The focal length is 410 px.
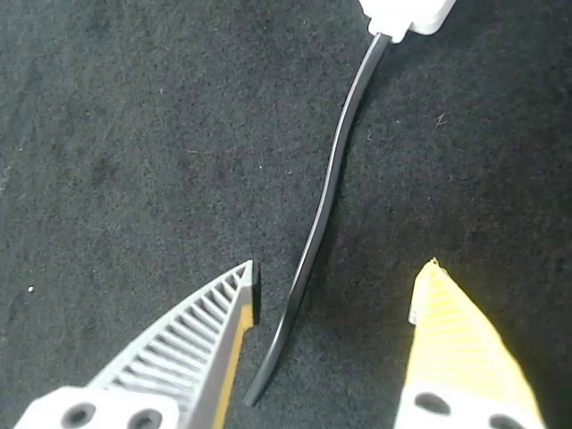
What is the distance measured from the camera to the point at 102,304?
0.169 metres

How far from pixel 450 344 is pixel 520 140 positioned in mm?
74

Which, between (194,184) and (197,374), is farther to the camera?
(194,184)

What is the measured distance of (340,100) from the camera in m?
0.148

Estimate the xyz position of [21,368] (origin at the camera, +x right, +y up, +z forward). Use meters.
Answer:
(-0.111, -0.070, 0.178)

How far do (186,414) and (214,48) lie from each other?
0.453 ft

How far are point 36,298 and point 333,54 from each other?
6.38 inches

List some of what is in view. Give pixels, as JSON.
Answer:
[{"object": "black cord", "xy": [326, 205]}]

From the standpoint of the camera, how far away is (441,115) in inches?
5.39

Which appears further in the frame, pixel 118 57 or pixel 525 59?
pixel 118 57

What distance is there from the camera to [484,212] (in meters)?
0.130

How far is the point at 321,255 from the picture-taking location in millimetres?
144

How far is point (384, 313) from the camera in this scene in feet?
0.445

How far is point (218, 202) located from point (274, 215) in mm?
24

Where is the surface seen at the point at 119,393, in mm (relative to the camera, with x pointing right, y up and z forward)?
(-29, -34, 76)

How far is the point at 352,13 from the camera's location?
15.0 cm

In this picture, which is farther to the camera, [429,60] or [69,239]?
[69,239]

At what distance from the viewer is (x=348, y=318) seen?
13.9 centimetres
